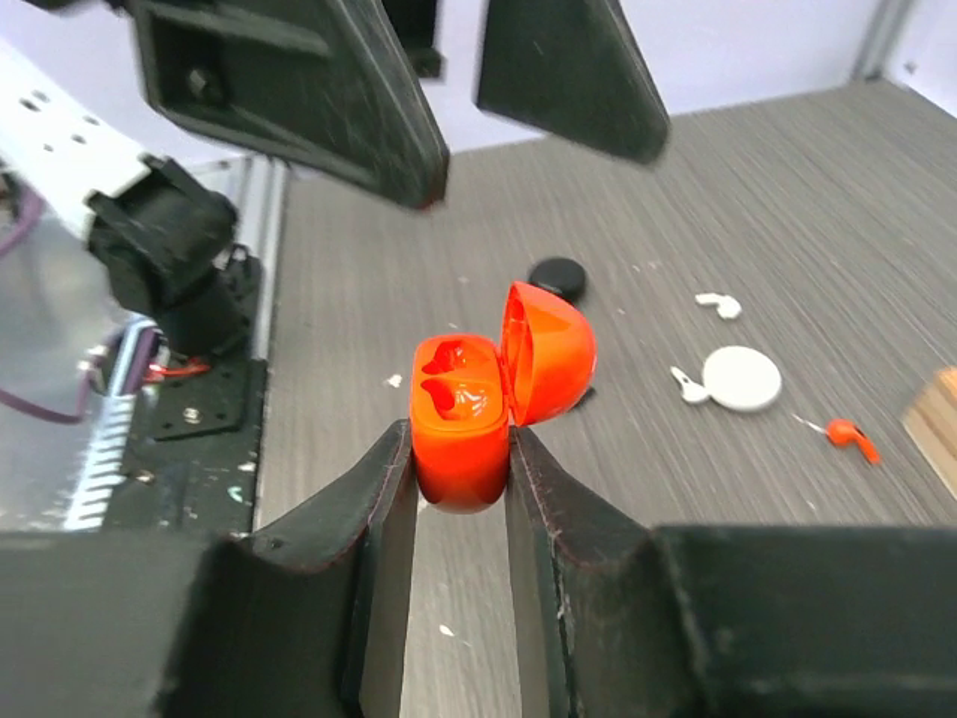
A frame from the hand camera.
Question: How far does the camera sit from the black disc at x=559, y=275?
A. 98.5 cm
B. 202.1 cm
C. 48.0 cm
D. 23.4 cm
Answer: C

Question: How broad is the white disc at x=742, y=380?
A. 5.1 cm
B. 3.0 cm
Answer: A

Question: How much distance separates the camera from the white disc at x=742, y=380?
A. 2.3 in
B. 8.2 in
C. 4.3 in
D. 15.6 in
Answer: D

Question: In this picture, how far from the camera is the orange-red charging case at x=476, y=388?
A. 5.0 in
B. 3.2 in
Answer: A

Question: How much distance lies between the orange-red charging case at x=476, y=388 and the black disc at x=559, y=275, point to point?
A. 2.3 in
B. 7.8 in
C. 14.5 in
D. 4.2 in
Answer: C

